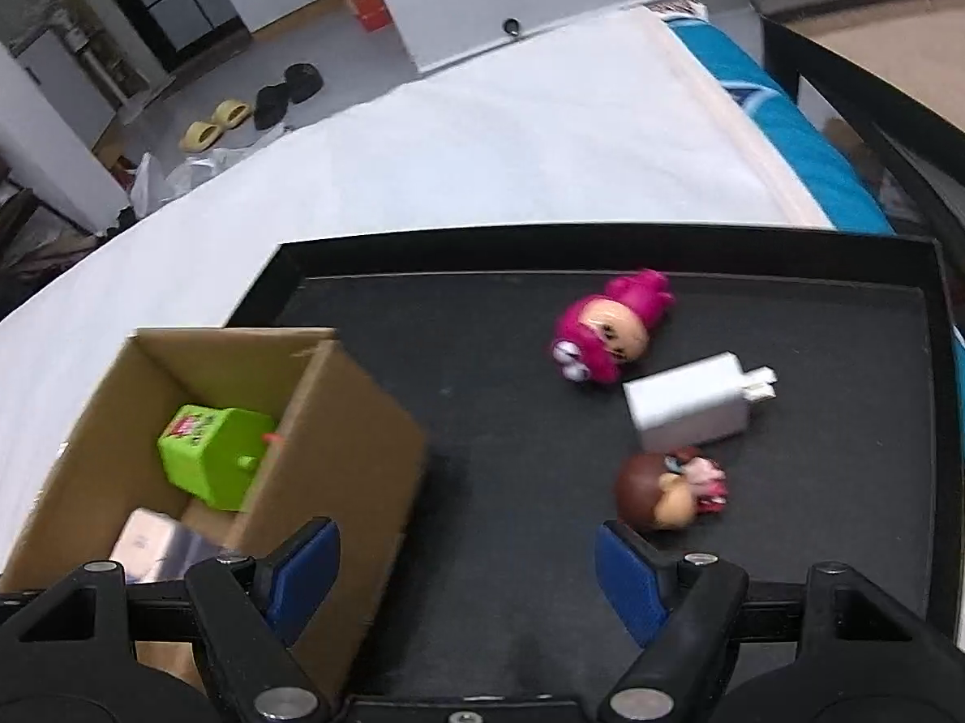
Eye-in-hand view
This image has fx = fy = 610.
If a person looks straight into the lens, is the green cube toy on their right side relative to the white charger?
Yes
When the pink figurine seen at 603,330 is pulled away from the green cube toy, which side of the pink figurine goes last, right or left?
Left
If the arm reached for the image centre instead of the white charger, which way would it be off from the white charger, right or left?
Left
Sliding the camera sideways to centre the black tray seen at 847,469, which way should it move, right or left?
Right
